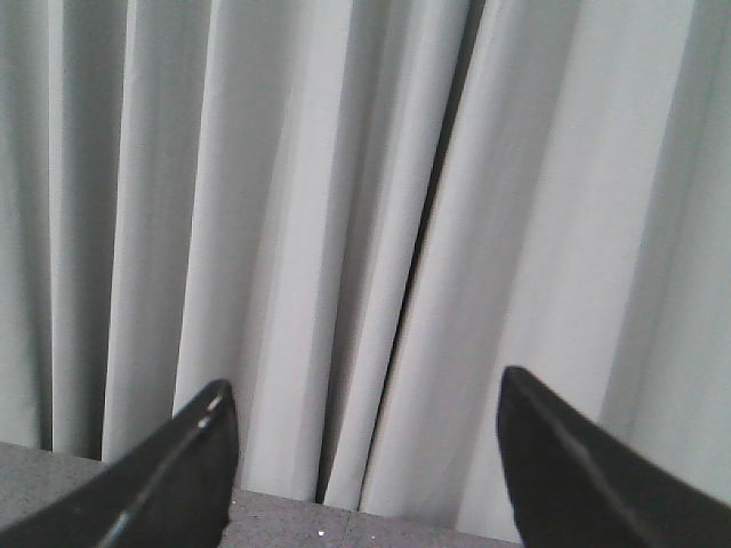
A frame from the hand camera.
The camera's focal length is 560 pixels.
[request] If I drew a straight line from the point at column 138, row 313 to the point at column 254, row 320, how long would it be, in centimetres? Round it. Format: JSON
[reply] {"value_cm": 14}
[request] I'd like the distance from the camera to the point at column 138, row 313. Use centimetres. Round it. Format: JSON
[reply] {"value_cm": 68}
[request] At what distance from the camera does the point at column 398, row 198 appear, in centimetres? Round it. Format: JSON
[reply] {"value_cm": 60}
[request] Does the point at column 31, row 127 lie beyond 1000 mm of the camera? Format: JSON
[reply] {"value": false}
